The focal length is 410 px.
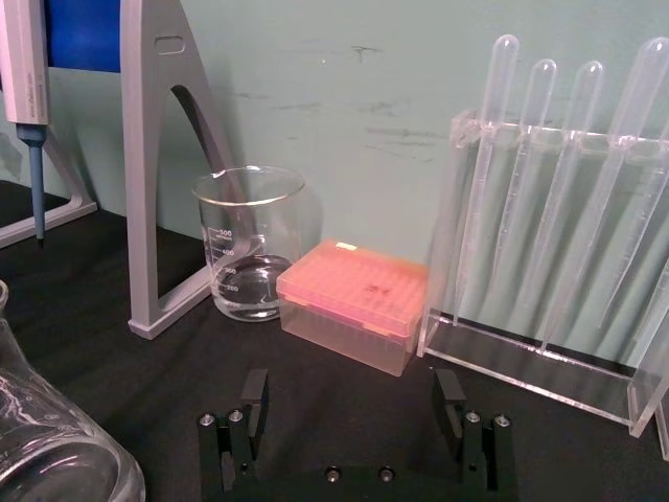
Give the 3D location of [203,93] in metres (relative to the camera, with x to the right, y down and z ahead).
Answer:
(-0.106, -0.130, 0.339)

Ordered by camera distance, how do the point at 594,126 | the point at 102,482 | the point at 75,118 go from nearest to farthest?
the point at 102,482
the point at 594,126
the point at 75,118

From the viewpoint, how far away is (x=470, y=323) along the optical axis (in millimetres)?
369

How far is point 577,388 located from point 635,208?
136mm

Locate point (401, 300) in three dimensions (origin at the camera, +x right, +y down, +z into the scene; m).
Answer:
(0.054, 0.038, 0.316)

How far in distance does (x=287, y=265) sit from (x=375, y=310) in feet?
0.306

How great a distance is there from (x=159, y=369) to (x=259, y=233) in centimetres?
13.1

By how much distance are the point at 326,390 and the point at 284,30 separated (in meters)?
0.292

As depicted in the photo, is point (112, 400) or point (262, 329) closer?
point (112, 400)

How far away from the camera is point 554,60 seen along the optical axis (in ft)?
0.860

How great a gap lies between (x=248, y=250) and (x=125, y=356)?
13.1 cm

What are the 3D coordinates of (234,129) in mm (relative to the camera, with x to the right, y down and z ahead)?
(-98, -123, 413)

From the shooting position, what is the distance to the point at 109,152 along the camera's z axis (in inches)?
20.79

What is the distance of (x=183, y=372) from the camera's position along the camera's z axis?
31.7 cm

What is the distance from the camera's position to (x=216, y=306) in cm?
38.4

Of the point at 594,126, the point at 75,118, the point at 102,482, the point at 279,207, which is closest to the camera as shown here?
the point at 102,482

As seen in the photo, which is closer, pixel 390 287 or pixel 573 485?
pixel 573 485

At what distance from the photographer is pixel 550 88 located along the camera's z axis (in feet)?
0.865

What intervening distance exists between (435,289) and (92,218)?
47.5 centimetres

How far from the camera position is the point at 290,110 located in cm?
37.3

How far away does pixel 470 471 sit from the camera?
12.2 centimetres

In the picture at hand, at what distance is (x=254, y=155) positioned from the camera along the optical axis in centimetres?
41.5

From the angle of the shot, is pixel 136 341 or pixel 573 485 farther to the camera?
pixel 136 341
